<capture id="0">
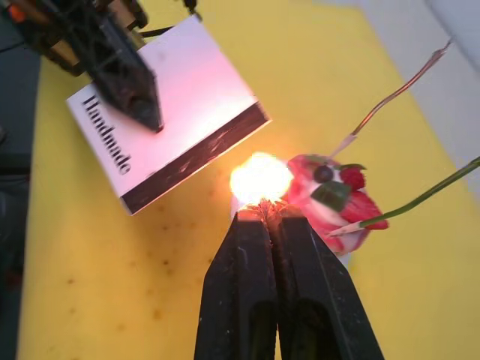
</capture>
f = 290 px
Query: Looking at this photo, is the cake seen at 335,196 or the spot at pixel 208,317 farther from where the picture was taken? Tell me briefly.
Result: It would be the cake seen at 335,196.
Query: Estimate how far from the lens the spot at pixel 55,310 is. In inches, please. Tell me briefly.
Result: Roughly 7.6 inches from the viewpoint.
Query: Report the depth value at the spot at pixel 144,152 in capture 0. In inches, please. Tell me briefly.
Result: Roughly 5.5 inches from the viewpoint.
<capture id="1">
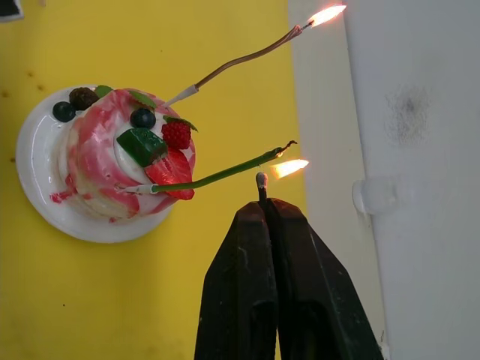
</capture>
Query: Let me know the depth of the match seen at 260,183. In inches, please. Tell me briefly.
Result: It's roughly 4.4 inches from the lens.
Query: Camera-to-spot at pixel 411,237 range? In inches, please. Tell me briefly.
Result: 22.8 inches, roughly.
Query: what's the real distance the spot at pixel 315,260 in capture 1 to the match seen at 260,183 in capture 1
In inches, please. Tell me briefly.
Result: Somewhere around 1.9 inches.
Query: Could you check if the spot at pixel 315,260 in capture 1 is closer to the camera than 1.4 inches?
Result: No
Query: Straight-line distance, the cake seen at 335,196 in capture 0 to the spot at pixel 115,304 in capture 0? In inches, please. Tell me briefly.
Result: Just about 6.6 inches.
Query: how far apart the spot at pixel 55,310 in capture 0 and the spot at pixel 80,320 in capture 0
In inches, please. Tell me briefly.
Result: I'd say 0.7 inches.
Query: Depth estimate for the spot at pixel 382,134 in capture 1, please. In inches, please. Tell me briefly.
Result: Depth: 25.1 inches.
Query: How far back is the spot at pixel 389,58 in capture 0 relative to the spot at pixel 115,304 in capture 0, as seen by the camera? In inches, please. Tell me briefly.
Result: About 12.0 inches further away.
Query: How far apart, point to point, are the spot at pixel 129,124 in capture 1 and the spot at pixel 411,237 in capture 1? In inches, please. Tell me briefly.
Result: About 23.2 inches, straight-line.
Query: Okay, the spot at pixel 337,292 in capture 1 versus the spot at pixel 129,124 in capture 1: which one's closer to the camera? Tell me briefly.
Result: It's the spot at pixel 337,292 in capture 1.
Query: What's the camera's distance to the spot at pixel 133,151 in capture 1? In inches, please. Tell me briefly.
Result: I'd say 6.6 inches.
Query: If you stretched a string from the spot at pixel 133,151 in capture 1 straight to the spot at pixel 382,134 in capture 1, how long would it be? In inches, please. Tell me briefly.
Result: Just about 23.8 inches.
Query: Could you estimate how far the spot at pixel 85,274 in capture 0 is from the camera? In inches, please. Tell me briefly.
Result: I'd estimate 8.2 inches.
